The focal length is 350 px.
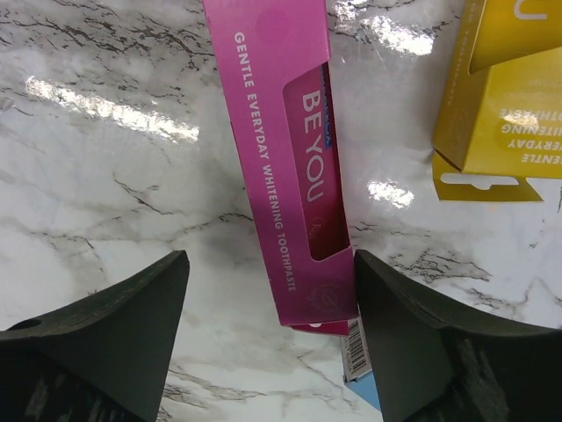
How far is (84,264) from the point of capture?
0.174 metres

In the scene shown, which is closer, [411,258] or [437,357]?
[437,357]

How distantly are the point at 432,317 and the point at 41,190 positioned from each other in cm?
16.8

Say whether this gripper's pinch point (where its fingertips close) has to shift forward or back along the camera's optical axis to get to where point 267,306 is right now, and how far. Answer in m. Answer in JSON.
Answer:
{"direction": "forward", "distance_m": 0.034}

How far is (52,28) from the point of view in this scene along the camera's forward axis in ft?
0.415

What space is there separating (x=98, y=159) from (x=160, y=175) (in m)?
0.027

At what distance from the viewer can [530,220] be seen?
0.157 m

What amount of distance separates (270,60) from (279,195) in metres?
0.039

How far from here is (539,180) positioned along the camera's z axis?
0.487 ft

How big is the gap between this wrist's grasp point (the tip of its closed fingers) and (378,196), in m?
0.055

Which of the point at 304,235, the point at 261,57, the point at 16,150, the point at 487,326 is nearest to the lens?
the point at 487,326

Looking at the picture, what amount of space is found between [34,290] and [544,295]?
0.269 meters

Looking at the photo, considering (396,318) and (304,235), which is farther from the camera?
(304,235)

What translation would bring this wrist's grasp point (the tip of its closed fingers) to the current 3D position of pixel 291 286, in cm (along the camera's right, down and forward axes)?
(0.9, 0.7, -2.4)

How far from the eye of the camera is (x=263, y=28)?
90 millimetres

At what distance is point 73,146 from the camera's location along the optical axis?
146 millimetres

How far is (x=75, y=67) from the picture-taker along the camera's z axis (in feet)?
0.434

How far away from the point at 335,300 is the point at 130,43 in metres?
0.124

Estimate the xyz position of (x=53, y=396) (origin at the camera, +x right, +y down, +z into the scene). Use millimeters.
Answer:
(-43, 35, 64)

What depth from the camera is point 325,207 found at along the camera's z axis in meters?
0.121

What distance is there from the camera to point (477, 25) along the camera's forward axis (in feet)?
0.363

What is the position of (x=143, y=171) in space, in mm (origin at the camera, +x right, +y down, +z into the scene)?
(-61, -18, 151)

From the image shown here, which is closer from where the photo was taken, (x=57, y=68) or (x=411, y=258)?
(x=57, y=68)

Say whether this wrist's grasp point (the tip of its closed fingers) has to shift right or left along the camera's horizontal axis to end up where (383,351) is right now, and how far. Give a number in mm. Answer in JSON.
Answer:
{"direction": "right", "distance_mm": 37}

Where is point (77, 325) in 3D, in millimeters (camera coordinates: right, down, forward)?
(-44, 24, 73)

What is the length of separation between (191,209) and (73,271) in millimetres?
76

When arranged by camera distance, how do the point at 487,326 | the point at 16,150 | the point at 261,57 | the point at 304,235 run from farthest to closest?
the point at 16,150 > the point at 304,235 > the point at 261,57 > the point at 487,326
